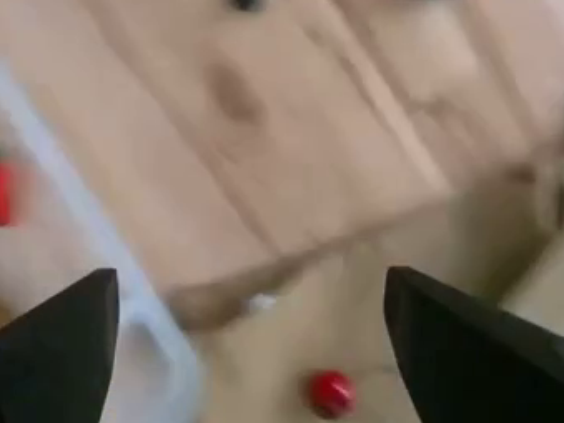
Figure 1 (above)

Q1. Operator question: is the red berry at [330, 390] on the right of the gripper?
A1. yes

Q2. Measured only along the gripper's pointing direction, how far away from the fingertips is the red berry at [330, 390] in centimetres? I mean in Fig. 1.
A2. approx. 11.8 cm

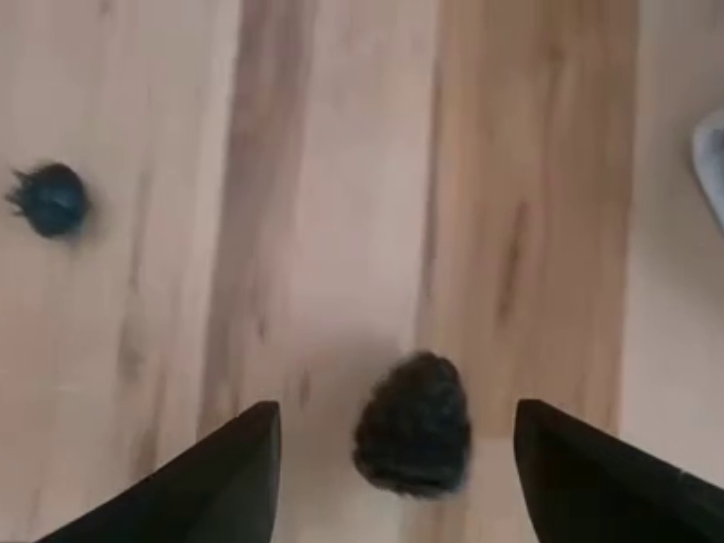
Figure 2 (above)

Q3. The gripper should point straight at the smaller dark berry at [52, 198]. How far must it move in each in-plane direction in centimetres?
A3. left by 7.2 cm, up by 3.8 cm

